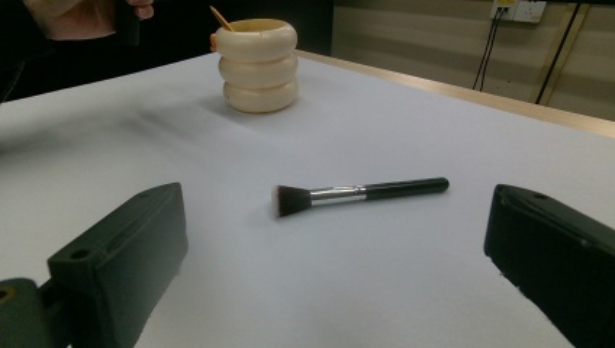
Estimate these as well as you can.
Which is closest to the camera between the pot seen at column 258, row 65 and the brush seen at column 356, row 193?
It's the brush.
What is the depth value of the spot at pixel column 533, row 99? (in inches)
Depth: 50.5 inches.
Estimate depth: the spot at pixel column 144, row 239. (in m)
Estimated at 0.068 metres.
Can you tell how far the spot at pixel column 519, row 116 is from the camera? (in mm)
Depth: 375 millimetres.
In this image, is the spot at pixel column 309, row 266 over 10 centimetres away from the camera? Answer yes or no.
yes
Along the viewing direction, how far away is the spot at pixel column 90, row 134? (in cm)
Somewhere near 38.0 centimetres.
